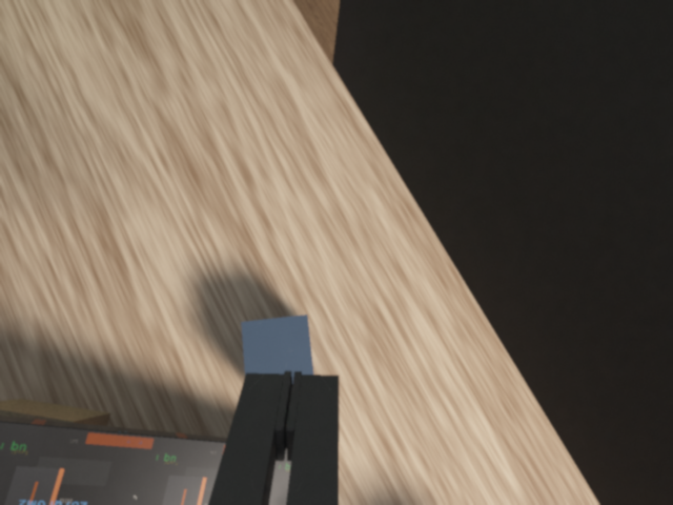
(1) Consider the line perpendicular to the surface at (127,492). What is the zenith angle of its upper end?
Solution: about 22°
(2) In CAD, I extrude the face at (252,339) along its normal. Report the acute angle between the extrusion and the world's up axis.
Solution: about 0°
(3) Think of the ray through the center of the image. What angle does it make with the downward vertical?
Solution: about 15°
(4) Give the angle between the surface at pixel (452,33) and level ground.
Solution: about 90°
